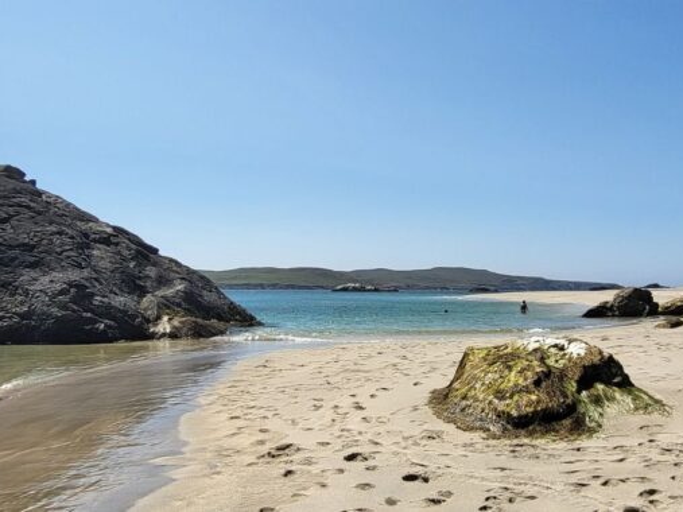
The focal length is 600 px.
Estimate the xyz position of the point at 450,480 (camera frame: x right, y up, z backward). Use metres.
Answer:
(1.18, -2.42, -6.42)

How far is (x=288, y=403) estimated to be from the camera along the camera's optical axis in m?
11.6

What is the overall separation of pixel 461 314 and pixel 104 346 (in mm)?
32590

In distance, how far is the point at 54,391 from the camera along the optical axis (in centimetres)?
1451

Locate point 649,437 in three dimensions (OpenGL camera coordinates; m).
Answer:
(3.94, -2.31, -7.58)

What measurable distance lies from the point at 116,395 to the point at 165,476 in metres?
7.10

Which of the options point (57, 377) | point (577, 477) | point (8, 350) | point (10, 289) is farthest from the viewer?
point (10, 289)

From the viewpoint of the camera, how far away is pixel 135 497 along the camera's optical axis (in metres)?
6.53

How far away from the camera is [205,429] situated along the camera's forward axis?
32.5ft

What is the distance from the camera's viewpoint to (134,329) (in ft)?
98.4

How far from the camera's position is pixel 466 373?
989 centimetres

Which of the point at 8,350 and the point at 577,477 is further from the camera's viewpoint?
the point at 8,350

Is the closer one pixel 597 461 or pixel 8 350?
pixel 597 461

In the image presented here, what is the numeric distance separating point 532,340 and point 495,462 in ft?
11.3

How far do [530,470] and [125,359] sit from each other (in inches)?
705

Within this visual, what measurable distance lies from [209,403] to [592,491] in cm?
830

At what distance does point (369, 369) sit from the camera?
601 inches

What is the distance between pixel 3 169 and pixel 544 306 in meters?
56.6

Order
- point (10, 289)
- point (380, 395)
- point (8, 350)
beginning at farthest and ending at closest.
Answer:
point (10, 289), point (8, 350), point (380, 395)

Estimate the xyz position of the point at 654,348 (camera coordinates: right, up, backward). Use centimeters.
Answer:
(880, -260, -1673)

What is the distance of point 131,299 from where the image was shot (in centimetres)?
3189

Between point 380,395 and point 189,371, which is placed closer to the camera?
point 380,395

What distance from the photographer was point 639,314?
43.2 m
